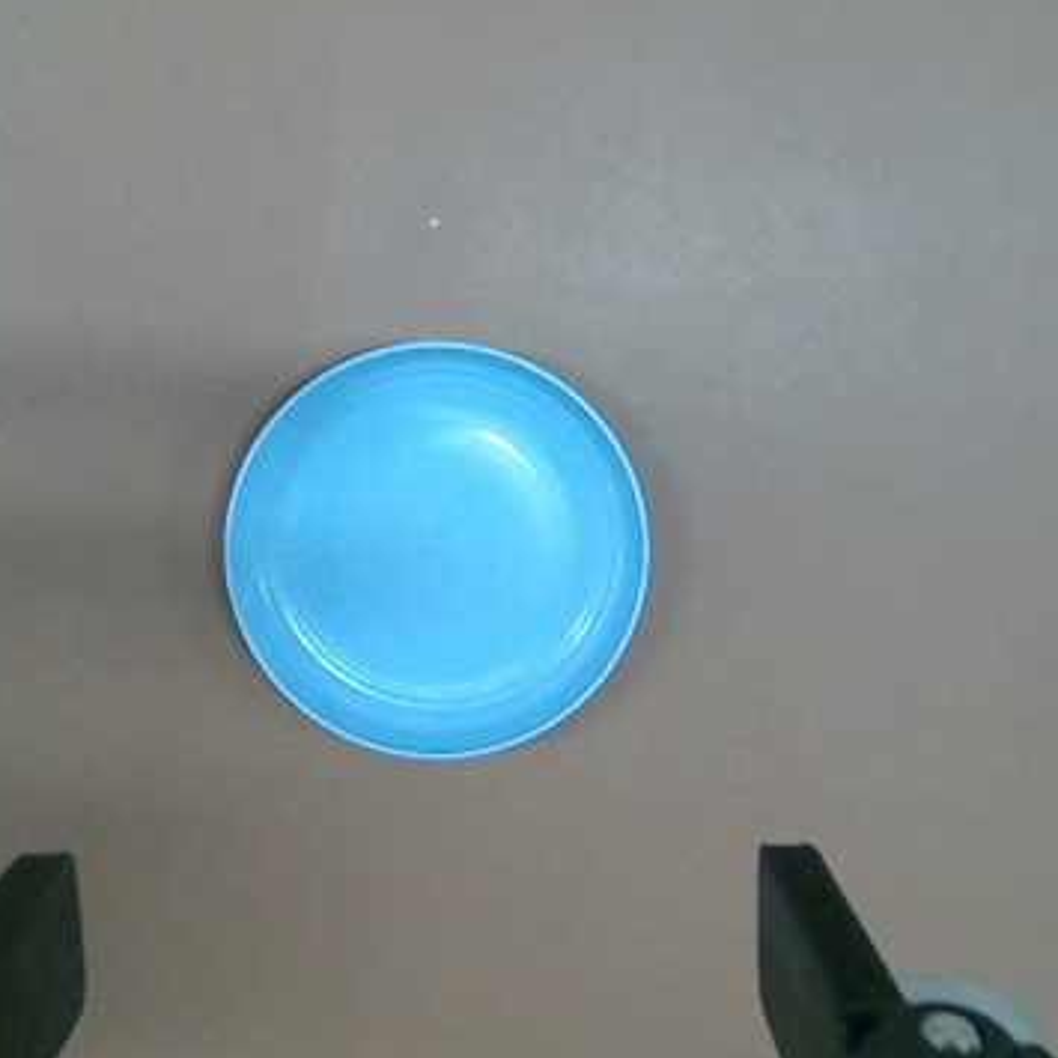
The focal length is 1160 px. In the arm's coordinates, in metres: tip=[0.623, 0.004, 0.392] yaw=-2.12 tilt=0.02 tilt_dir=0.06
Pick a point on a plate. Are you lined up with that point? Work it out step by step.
Plate: pixel (439, 517)
Going straight down, the gripper lands at: (475, 493)
Offset right in the picture ~ -0.017 m
Offset up in the picture ~ -0.010 m
Picture right, in the arm's axes = (cos(yaw), sin(yaw)) = (cos(-2.12), sin(-2.12)) = (-0.522, -0.853)
Picture up, in the arm's axes = (-sin(yaw), cos(yaw)) = (0.853, -0.522)
Move = offset right * picture right + offset up * picture up = -0.017 * (-0.522, -0.853) + (-0.010) * (0.853, -0.522) = (0.000, 0.020) m
Target = tip + move = (0.623, 0.004) + (0.000, 0.020) = (0.623, 0.024) m
Distance to move = sqrt(0.000**2 + 0.020**2) = 0.02000 m
Lined up (within 0.02 m)? 0.02000 >= 0.02, so no
